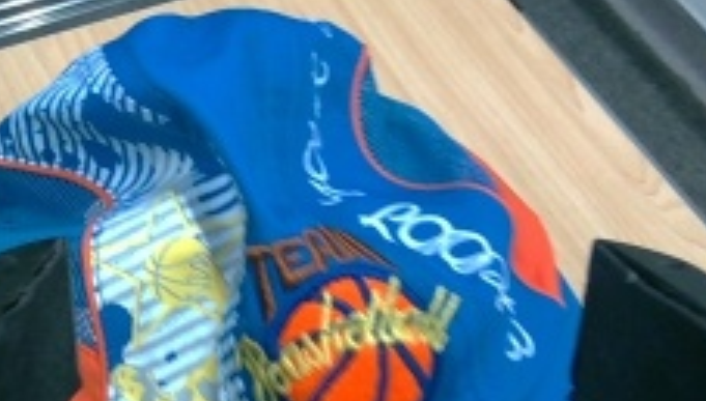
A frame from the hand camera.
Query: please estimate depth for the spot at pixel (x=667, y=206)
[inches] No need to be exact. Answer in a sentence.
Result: Measured from the camera, the spot at pixel (x=667, y=206) is 20 in away.
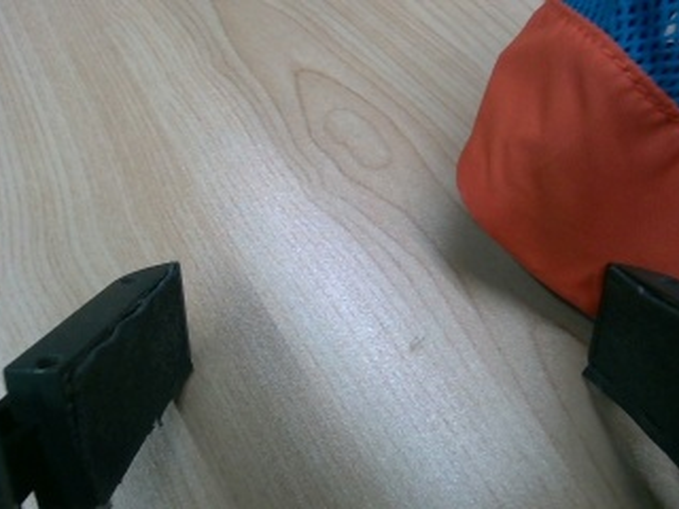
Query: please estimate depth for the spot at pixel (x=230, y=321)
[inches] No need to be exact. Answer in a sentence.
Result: Measured from the camera, the spot at pixel (x=230, y=321) is 4 in away.
